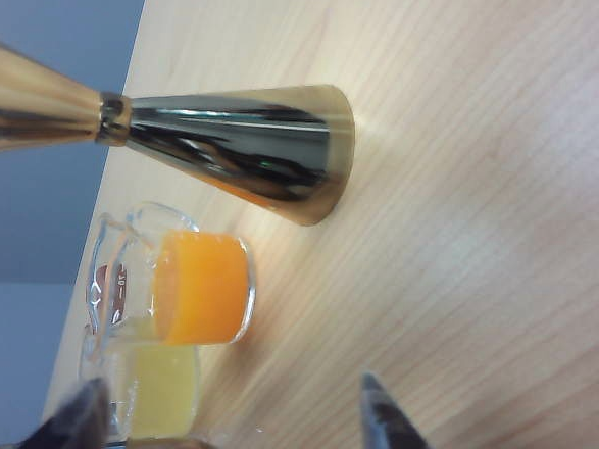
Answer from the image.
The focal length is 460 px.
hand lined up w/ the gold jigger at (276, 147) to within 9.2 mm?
No
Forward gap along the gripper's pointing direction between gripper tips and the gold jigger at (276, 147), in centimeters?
7 cm
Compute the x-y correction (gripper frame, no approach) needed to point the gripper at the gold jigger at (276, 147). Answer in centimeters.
1 cm to the right, then 2 cm up
